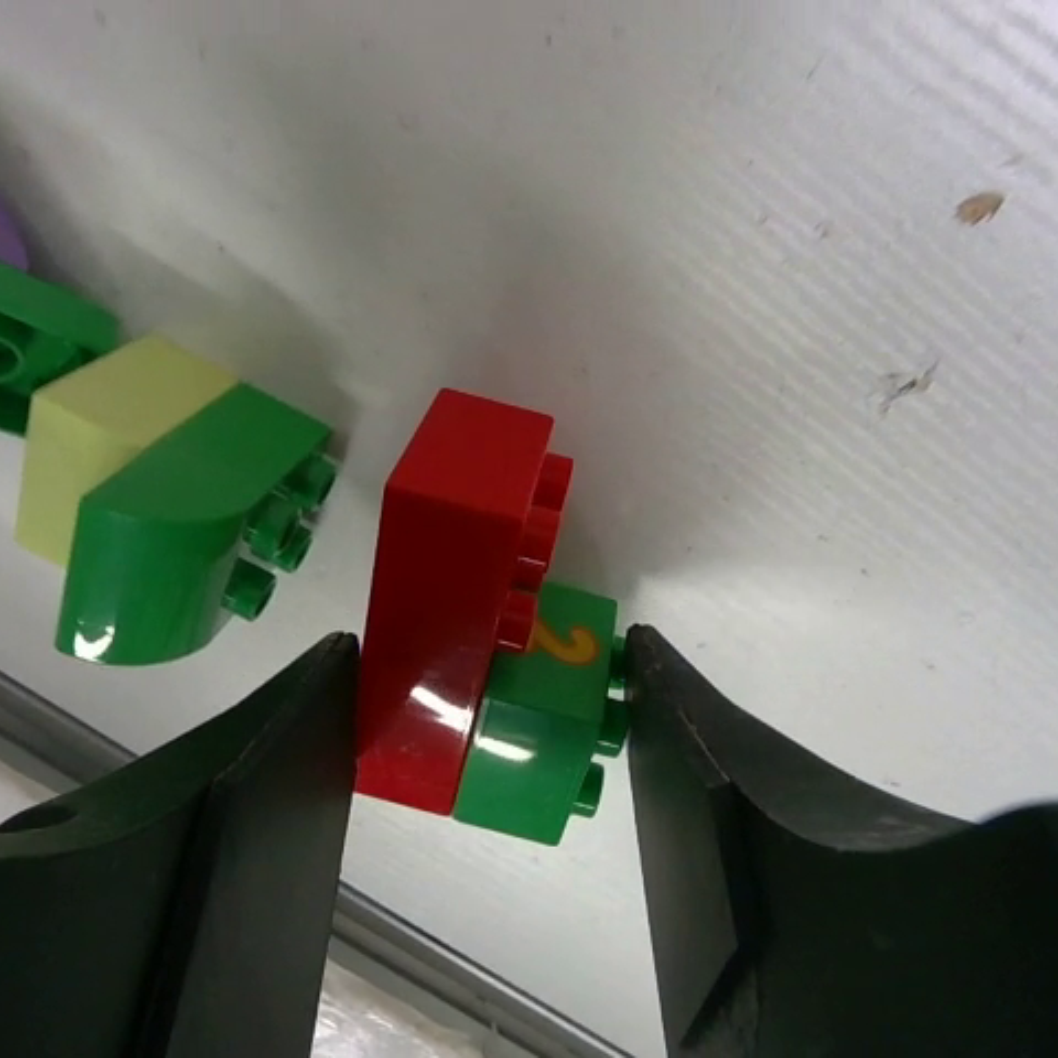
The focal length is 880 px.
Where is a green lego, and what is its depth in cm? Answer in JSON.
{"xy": [234, 479], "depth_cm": 13.8}
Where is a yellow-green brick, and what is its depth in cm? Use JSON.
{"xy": [95, 417], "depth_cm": 13.5}
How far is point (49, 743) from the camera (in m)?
0.228
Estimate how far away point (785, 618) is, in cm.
16.1
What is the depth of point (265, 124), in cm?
13.6
